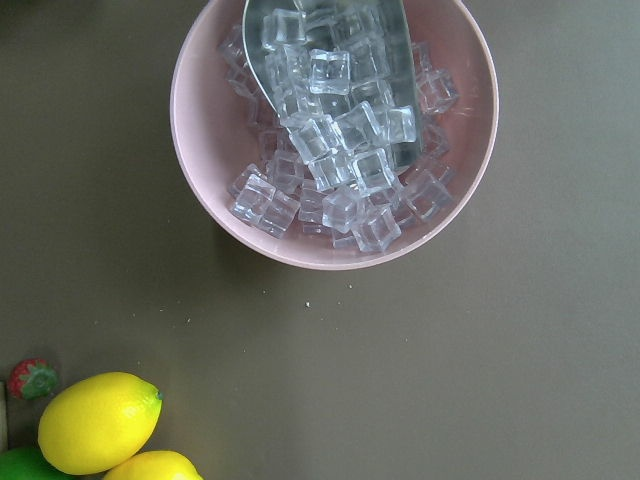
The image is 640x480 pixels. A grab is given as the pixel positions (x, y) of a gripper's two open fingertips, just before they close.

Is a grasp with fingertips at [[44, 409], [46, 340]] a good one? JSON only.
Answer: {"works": true}

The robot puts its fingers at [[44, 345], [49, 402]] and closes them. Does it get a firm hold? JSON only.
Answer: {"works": true}

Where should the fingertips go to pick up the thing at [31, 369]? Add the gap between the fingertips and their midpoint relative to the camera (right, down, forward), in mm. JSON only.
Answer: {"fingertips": [[28, 344], [54, 405]], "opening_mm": 55, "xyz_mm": [-228, 111, 376]}

